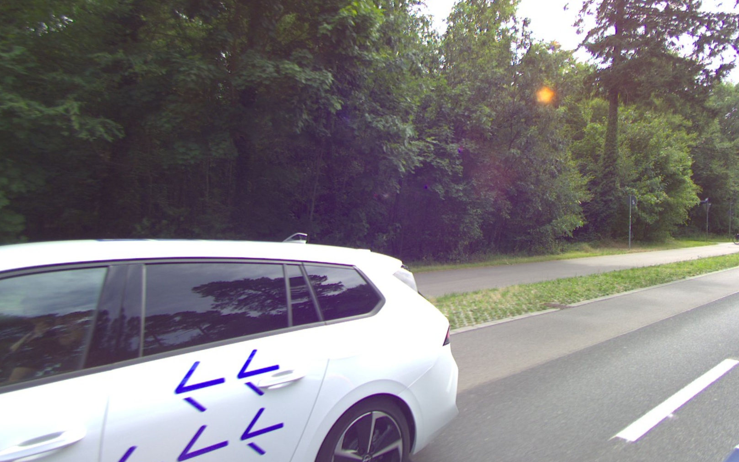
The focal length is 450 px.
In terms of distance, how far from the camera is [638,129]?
3206 centimetres

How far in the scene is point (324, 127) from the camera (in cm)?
1289

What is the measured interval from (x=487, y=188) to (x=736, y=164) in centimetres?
5071

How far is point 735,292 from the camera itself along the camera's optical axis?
10.2 metres

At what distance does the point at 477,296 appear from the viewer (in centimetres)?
934

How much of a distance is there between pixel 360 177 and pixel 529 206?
31.8 ft

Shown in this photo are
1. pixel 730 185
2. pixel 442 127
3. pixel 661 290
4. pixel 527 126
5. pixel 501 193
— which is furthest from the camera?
pixel 730 185

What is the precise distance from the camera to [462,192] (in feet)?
50.4

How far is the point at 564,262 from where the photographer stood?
54.9 feet

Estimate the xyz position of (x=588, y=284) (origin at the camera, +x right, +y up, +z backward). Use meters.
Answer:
(5.45, -1.27, -11.13)

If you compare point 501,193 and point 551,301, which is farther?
point 501,193

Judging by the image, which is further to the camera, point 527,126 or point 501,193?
point 501,193

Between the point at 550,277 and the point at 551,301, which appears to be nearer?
the point at 551,301

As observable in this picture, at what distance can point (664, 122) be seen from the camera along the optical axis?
3336 centimetres

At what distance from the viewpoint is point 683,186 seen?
101 feet

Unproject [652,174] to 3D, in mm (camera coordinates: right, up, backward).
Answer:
(20195, 3905, -31611)

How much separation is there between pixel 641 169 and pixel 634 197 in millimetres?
5113

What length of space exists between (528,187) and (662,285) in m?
6.99

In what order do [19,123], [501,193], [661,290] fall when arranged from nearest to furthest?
[19,123] → [661,290] → [501,193]

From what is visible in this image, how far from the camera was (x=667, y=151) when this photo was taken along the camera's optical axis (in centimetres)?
3101

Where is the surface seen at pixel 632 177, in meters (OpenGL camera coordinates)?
(16.91, 3.30, -28.57)

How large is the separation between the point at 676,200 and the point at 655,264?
682 inches

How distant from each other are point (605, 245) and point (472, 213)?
15.0 m
